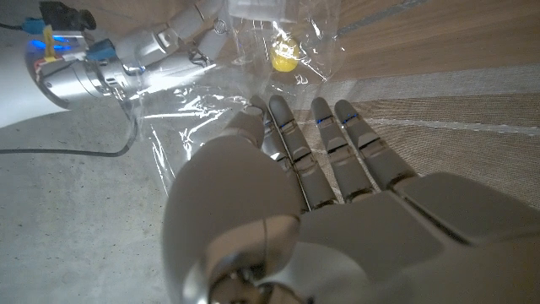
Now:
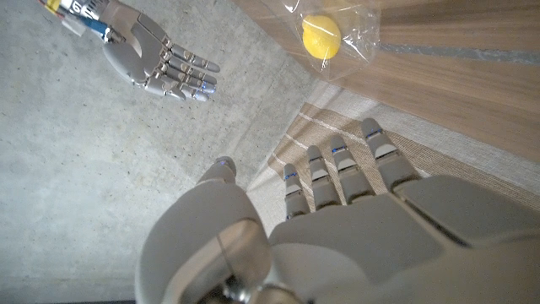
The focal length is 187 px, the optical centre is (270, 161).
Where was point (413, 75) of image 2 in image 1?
[367, 45]
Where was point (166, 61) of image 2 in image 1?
moved
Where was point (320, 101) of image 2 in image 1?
[306, 103]
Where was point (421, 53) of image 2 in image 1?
[361, 26]
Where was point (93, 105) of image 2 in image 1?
[115, 196]
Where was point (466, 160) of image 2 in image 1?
[454, 93]
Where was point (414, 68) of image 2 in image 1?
[364, 39]
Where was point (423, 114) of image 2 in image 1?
[397, 72]
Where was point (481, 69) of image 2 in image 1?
[413, 15]
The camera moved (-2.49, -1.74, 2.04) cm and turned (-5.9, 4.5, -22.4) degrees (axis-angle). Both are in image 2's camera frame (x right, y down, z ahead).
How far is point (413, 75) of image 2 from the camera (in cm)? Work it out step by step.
Same point in image 1: (367, 45)
Lens distortion: small, but non-square pixels can throw off triangulation
Depth by eye ~ 31.8 cm
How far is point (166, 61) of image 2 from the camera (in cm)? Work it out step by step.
Same point in image 1: it moved, so can't triangulate
Depth by eye ~ 33.8 cm
